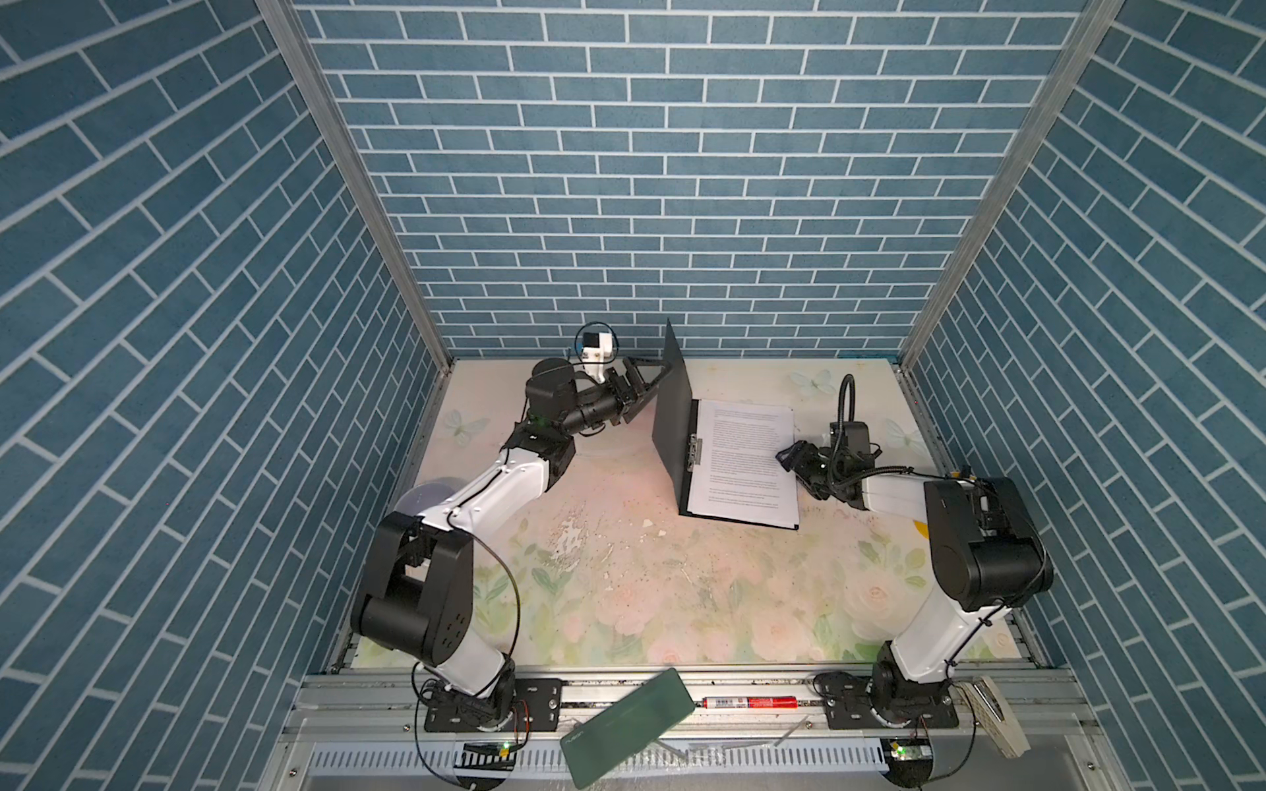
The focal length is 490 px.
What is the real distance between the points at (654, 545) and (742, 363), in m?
0.57
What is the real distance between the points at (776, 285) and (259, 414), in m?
0.98
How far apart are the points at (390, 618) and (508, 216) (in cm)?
78.7
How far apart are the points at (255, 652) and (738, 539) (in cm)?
76.8
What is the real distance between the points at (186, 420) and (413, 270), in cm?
58.4
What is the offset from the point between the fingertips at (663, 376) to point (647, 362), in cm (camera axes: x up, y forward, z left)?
1.8, -6.4, 2.5
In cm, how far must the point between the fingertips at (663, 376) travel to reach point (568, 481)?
23.2
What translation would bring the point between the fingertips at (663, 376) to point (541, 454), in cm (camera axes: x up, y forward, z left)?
-11.1, -16.1, 16.1
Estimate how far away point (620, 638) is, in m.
0.82
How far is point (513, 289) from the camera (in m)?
1.12
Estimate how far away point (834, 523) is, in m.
0.96
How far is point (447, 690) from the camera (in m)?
0.58
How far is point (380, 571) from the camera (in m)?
0.46
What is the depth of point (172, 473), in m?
0.57
